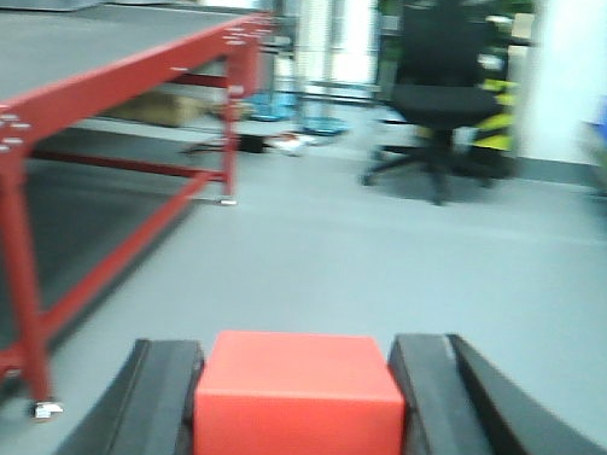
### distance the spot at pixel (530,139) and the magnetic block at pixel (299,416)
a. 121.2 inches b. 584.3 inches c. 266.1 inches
a

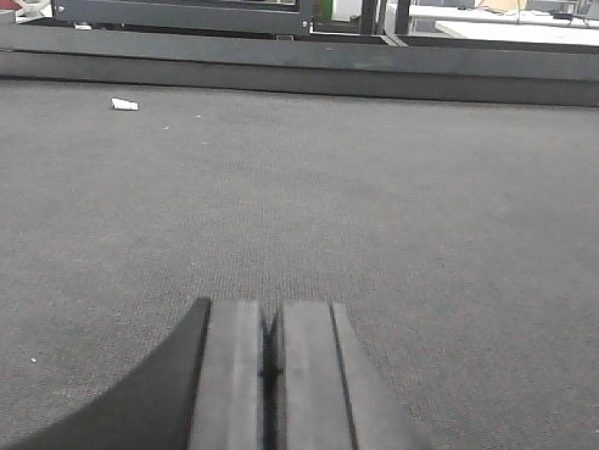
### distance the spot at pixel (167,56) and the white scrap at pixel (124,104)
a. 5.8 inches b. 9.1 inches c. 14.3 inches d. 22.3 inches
a

